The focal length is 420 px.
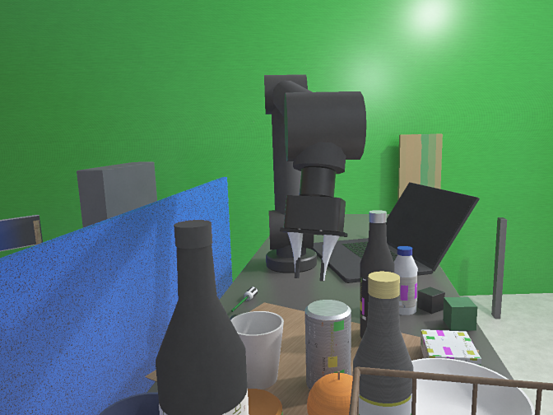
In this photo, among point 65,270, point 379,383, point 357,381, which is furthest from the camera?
point 65,270

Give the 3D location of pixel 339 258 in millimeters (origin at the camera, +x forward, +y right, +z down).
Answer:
(1204, 180, 147)

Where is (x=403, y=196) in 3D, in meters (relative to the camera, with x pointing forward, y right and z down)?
(1.404, 0.426, -0.037)

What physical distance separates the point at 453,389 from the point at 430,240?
622 mm

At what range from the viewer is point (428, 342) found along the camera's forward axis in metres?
0.677

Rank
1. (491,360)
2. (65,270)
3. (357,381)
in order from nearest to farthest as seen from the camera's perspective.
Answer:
(357,381) < (491,360) < (65,270)

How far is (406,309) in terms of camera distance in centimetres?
85.1

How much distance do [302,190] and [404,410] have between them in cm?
34.8

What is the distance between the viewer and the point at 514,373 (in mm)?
2173

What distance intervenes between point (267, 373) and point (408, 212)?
859 millimetres

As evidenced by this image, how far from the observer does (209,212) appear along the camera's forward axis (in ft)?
5.710

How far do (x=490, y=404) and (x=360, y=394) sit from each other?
9.85 inches

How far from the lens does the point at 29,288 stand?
2.566ft

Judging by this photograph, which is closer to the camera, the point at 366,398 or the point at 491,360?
the point at 366,398

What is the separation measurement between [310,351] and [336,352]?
0.122ft

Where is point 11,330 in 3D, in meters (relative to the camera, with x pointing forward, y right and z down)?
(0.744, -0.451, 0.210)

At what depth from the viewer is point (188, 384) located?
33.3 cm

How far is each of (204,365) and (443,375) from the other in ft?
0.634

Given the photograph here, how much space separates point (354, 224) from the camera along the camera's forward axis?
1693mm

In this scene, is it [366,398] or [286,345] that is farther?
[286,345]

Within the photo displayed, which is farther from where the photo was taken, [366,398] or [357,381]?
[366,398]

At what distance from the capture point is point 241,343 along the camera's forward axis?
1.209 feet

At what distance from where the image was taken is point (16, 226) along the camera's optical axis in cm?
236.4
